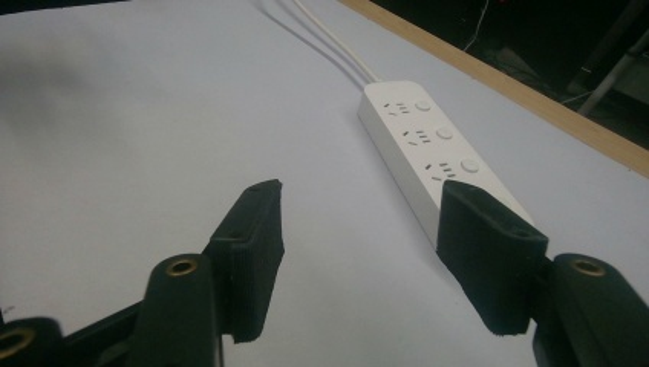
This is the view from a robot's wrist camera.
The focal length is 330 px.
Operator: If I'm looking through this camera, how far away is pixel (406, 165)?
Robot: It's about 27.4 centimeters away.
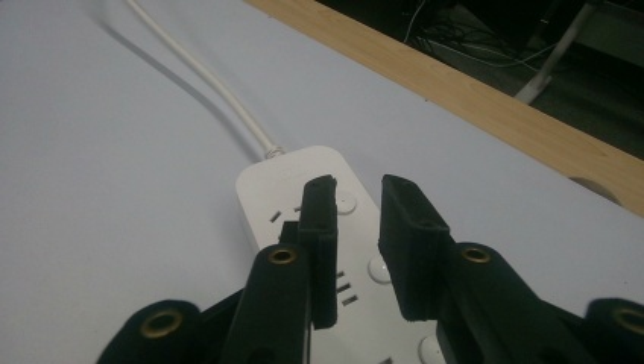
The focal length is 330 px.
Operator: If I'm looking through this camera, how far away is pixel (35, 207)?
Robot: It's about 19.7 centimeters away.
